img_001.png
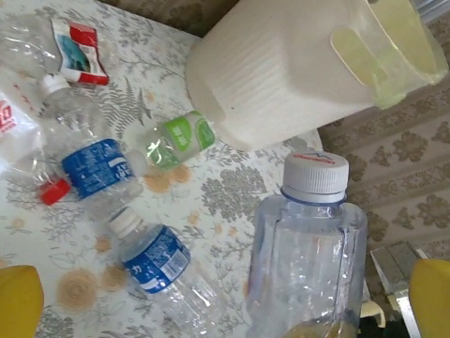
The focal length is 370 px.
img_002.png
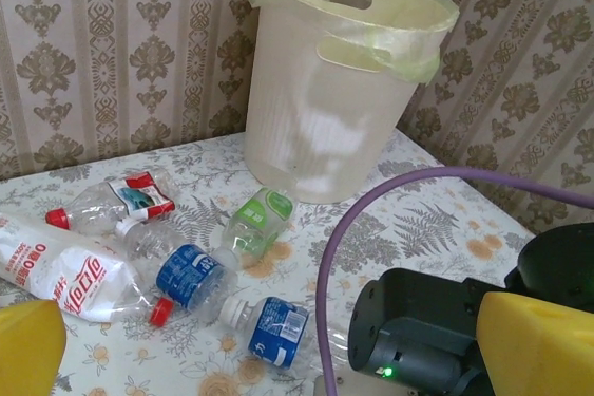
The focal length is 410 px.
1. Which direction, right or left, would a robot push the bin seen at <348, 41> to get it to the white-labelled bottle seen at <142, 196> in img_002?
Left.
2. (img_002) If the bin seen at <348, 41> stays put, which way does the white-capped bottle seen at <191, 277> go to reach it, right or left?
Right.
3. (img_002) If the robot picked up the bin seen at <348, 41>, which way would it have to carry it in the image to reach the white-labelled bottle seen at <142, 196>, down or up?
Down.
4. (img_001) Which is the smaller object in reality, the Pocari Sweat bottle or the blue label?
The blue label.
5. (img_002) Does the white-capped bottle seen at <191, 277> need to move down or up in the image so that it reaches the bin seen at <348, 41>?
Up.
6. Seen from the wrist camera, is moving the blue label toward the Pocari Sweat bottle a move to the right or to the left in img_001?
Left.
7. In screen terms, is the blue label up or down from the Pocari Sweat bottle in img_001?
Down.
